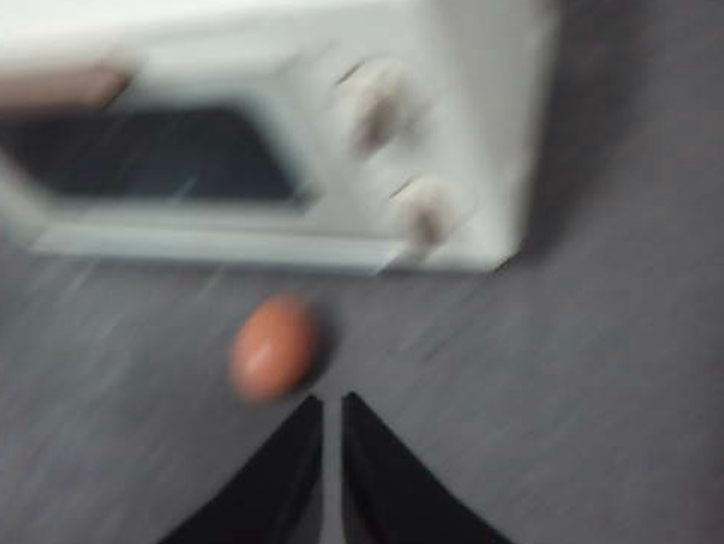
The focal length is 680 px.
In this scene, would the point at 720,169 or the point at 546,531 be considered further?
the point at 720,169

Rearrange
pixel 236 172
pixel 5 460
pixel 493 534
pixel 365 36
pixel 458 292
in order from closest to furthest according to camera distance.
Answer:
pixel 493 534, pixel 365 36, pixel 236 172, pixel 458 292, pixel 5 460

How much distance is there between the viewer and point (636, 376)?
1.107 feet

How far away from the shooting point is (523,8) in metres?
0.378

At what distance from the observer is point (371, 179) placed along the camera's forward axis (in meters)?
0.332

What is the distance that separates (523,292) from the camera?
15.12 inches

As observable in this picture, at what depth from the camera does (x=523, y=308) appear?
1.241 feet

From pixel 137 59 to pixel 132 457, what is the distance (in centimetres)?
23.4

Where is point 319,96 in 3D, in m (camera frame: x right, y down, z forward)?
(-0.019, -0.077, 0.293)

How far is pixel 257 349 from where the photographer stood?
374 mm

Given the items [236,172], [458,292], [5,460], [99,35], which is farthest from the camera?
[5,460]

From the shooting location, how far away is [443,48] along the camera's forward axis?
0.843 ft

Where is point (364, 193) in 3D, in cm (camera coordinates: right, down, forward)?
(0.1, -4.0, 34.5)

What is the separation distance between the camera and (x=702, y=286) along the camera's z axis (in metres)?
0.354

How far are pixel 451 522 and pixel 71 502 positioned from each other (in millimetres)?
384

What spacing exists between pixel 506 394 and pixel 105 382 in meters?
0.261

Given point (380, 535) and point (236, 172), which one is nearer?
point (380, 535)

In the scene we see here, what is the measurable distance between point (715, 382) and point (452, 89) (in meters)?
0.185

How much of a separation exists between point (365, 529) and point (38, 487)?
1.275 ft

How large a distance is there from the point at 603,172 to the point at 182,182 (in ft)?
0.827

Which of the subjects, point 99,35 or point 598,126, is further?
point 598,126

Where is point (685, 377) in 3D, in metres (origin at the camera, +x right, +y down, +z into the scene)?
(0.152, 0.050, 0.330)

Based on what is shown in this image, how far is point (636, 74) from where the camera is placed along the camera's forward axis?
0.451 meters
